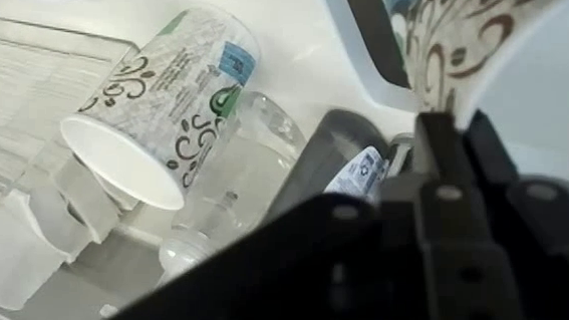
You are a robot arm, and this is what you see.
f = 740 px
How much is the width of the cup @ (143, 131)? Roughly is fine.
Just about 72 mm.
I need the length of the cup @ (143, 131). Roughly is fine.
Best guess, 127 mm.
